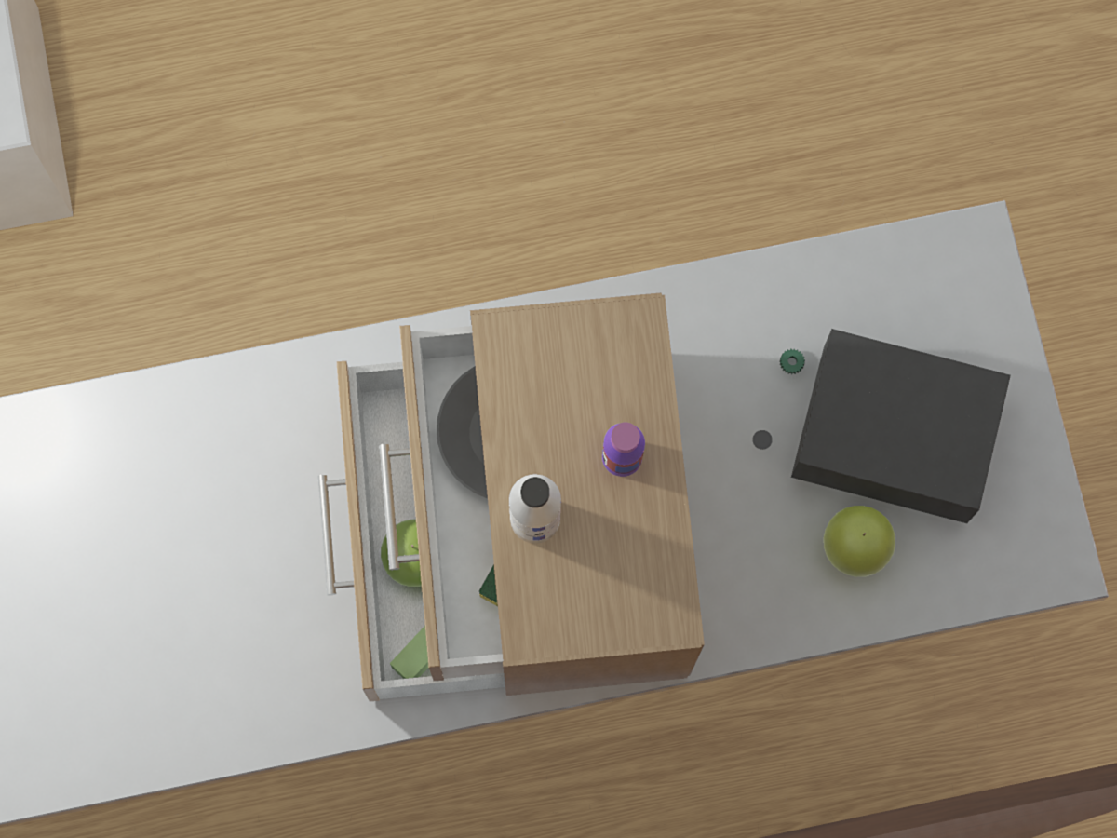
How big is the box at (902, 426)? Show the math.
True size ≈ 21.9 cm
Edges: (810, 402), (993, 450)
Size in pixels = √((993 − 810)² + (450 − 402)²) = 189 px
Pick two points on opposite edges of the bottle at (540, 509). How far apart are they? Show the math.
True size ≈ 5.2 cm
Edges: (509, 509), (559, 509)
Size in pixels = 559 − 509 = 50 px
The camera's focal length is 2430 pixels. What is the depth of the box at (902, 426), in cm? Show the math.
Depth = focal length × true size ÷ size in pixels = 2430 × 21.9 ÷ 189 = 281.6 cm
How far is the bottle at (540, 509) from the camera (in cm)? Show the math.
Depth = focal length × true size ÷ size in pixels = 2430 × 5.2 ÷ 50 = 252.7 cm
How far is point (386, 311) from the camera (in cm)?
381.4
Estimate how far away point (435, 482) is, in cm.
275.1
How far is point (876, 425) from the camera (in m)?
2.821
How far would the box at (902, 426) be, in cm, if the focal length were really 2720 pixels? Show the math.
Depth = focal length × true size ÷ size in pixels = 2720 × 21.9 ÷ 189 = 315.2 cm
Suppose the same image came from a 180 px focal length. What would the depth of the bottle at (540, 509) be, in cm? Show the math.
Depth = focal length × true size ÷ size in pixels = 180 × 5.2 ÷ 50 = 18.7 cm
